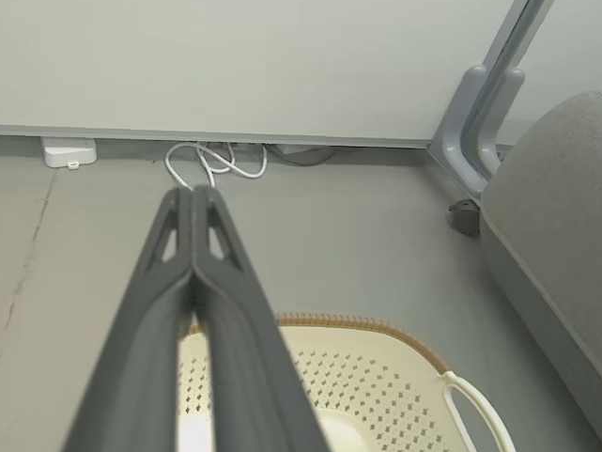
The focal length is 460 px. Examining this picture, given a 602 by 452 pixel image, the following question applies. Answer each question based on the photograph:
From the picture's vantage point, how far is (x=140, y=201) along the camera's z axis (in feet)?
2.444

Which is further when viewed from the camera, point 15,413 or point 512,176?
point 512,176

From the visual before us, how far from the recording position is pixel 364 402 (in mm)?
534

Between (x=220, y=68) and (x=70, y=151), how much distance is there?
12.18 inches

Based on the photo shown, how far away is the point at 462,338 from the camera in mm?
717

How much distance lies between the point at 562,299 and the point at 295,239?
356mm

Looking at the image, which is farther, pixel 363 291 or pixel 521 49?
pixel 521 49

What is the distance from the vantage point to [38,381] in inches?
19.78

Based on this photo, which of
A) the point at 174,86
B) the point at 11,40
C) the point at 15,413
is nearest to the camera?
the point at 15,413

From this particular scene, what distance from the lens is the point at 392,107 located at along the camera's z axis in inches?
34.30

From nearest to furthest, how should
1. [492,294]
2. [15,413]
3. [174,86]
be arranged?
[15,413] < [174,86] < [492,294]

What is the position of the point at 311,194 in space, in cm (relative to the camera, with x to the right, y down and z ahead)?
(1.8, -6.0, 87.0)

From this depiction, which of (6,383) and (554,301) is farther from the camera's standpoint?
(554,301)

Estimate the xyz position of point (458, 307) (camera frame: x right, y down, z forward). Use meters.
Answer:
(0.229, 0.118, 0.758)

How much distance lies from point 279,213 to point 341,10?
13.66 inches

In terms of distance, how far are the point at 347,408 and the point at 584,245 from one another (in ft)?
1.052

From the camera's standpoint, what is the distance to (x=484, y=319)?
0.755 metres

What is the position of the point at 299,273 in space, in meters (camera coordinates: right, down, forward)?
(-0.004, 0.072, 0.725)

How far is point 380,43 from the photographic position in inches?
30.27

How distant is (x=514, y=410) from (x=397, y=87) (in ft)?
1.696

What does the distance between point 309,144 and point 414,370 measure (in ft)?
1.634

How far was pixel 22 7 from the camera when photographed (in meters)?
0.565

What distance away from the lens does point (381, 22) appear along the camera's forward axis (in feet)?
2.431
